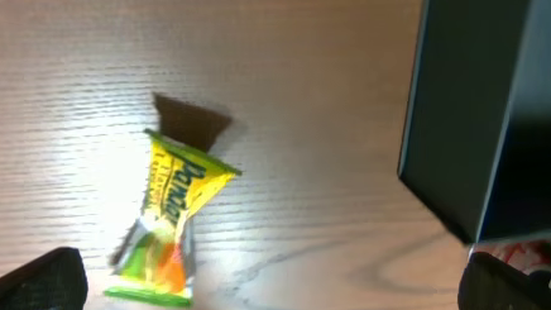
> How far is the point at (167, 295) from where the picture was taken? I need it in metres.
0.27 m
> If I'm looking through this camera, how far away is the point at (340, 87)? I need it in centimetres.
26 cm
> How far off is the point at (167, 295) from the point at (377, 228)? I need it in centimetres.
16 cm
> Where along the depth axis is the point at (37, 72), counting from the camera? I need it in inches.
9 in
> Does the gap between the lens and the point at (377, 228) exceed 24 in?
No
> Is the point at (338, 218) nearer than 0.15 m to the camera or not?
No
